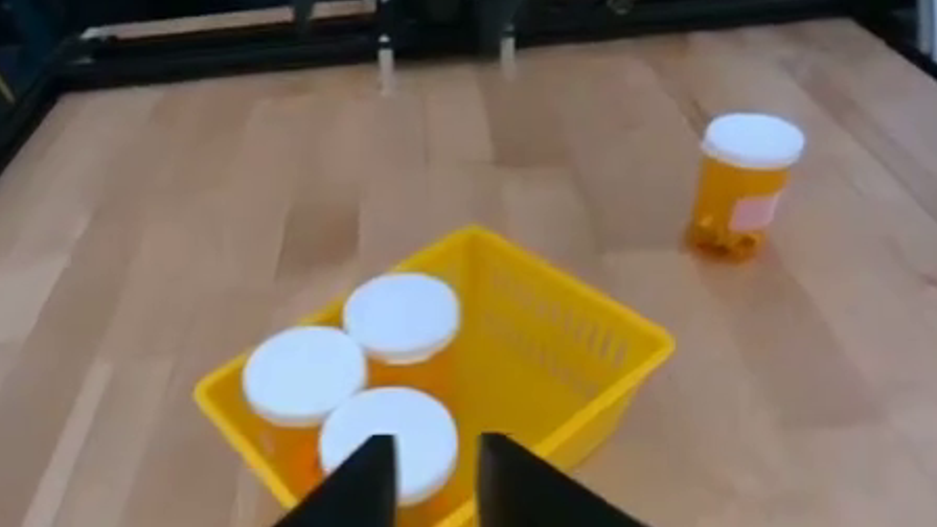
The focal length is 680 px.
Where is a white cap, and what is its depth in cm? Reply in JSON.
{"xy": [398, 413], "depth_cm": 22.0}
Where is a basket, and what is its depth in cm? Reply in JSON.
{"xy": [555, 352], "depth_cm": 30.1}
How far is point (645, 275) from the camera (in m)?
0.364
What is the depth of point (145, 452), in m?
0.308
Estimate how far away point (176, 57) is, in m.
0.623
